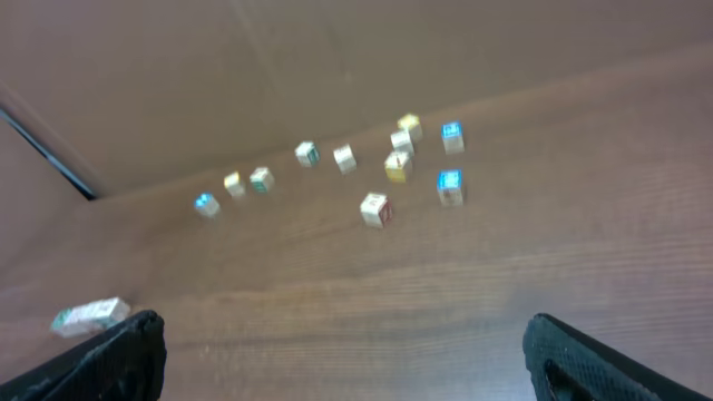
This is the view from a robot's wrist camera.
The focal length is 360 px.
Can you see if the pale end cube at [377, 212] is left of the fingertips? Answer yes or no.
No.

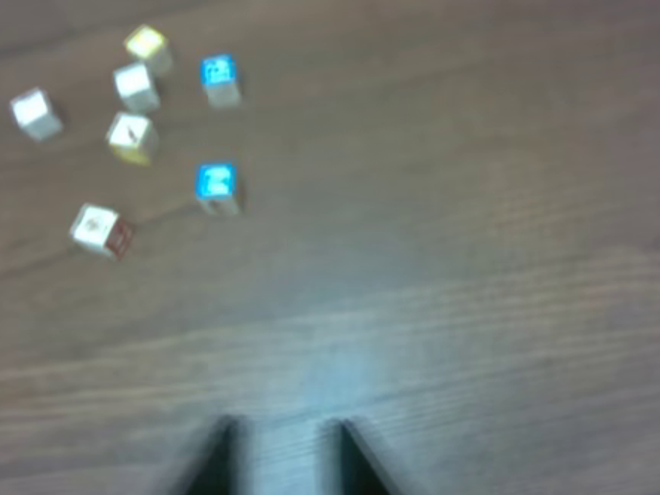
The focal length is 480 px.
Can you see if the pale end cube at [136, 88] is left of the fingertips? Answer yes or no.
Yes.

